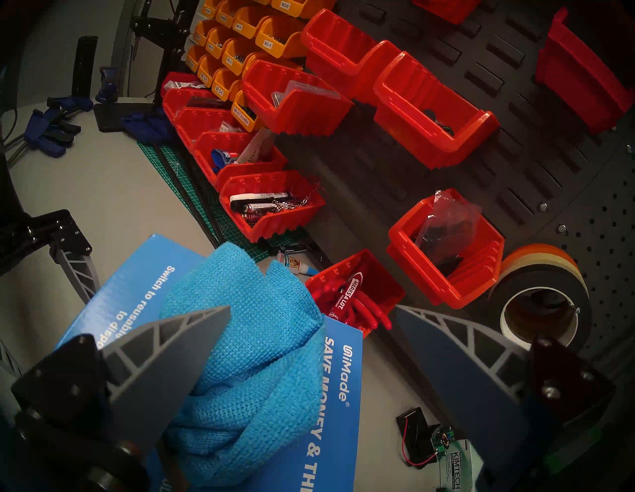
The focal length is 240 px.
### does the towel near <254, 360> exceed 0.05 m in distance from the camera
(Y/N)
Y.

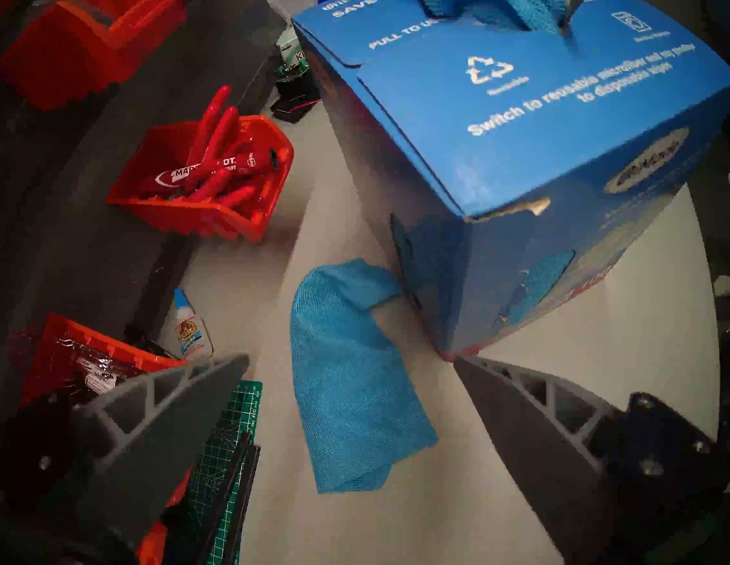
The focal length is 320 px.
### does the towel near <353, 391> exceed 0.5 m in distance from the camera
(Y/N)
N.

